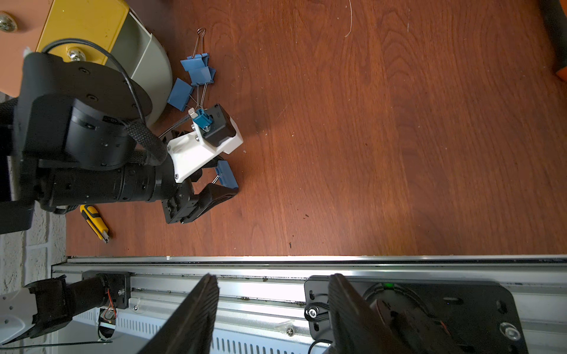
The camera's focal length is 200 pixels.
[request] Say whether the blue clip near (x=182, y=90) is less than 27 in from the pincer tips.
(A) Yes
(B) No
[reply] (A)
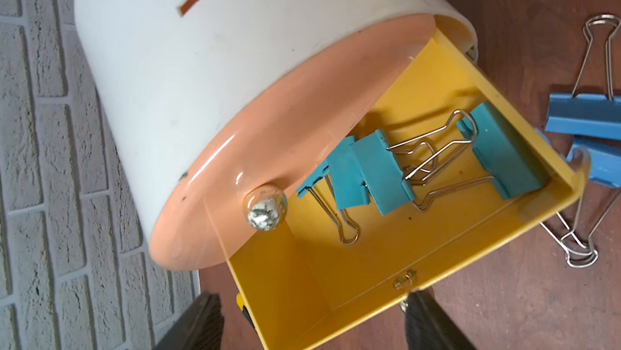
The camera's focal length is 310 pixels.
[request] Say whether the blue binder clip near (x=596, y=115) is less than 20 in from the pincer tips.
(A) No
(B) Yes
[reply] (B)
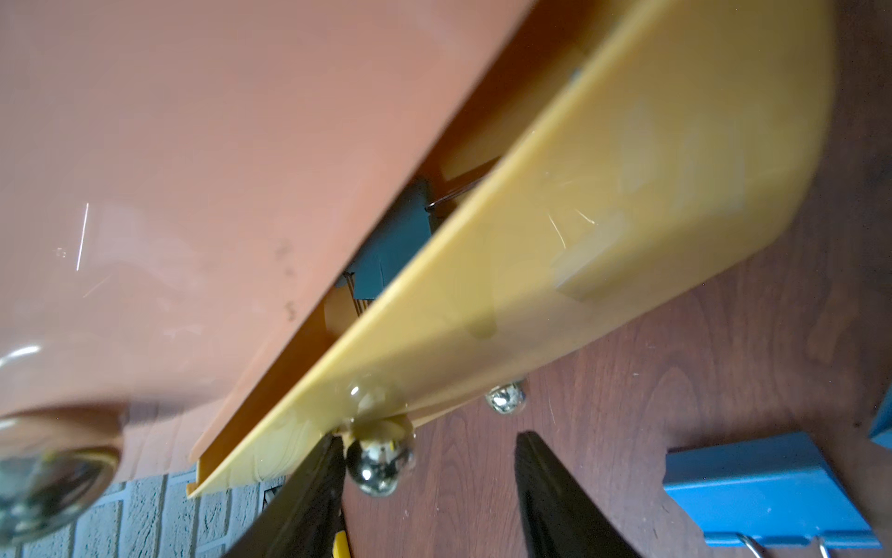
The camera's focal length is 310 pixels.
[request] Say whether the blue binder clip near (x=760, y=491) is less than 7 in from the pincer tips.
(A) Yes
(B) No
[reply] (A)
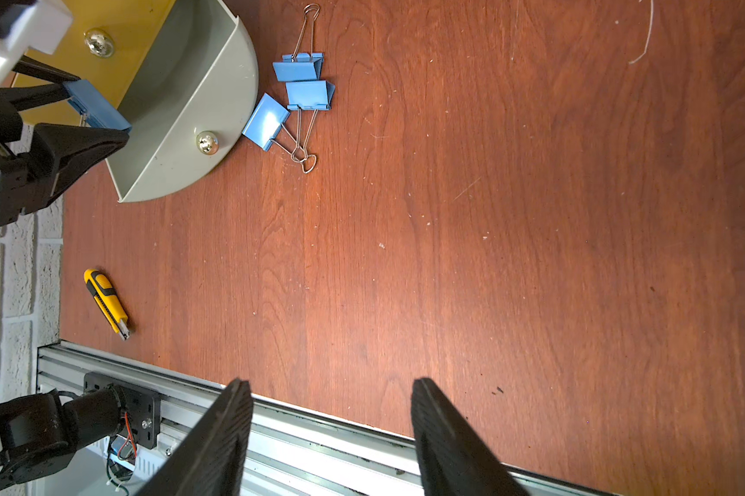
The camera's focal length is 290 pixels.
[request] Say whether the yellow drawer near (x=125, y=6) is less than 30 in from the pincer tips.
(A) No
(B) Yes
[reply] (B)
